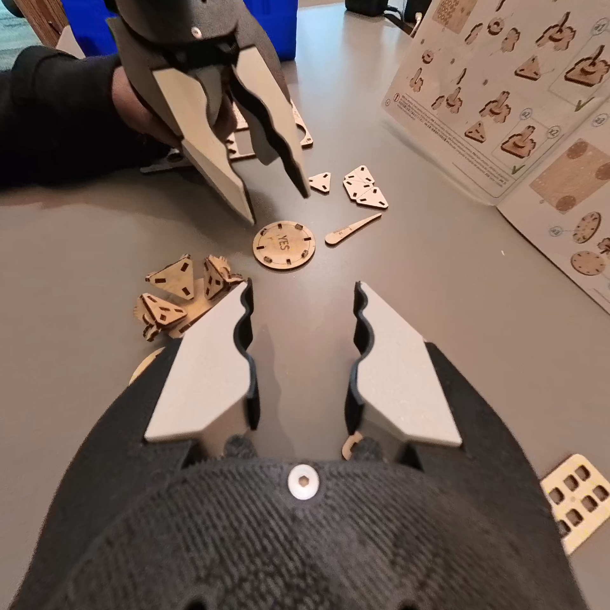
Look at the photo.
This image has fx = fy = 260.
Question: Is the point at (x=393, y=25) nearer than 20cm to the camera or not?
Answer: No

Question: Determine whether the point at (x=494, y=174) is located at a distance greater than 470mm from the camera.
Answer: No

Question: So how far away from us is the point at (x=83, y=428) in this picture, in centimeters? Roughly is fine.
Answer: Close to 15cm.

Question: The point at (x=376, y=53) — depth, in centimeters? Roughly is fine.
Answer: 40cm, roughly.

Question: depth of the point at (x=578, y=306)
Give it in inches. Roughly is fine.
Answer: The point at (x=578, y=306) sits about 7in away.

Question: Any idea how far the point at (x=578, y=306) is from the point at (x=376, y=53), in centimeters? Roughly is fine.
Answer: Approximately 46cm.

